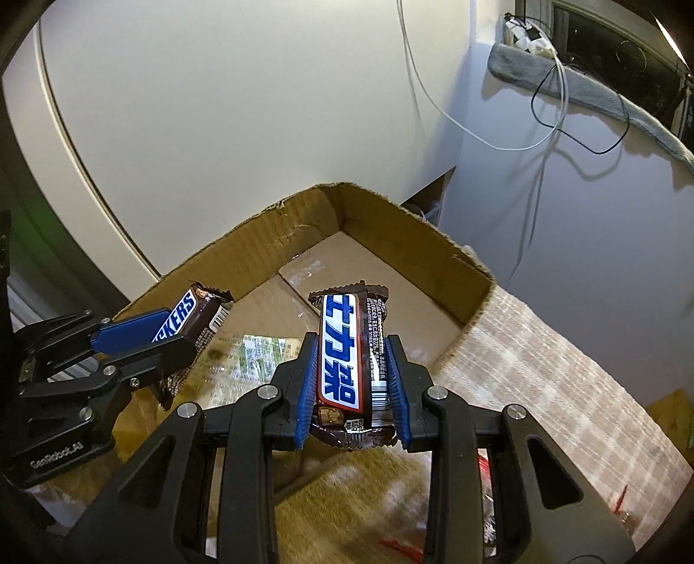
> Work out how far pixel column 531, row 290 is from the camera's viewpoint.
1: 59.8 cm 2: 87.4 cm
1
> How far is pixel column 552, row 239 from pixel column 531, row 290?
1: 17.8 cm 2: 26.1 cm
1
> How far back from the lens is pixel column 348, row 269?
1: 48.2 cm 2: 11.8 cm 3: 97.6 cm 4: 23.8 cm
4
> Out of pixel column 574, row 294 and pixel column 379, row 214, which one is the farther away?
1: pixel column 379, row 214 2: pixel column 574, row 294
2
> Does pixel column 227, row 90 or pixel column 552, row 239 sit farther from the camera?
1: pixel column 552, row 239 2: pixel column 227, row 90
1
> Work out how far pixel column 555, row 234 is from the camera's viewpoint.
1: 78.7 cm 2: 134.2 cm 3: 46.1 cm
3
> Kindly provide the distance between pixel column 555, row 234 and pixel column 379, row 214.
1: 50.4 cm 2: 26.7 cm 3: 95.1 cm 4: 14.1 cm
1
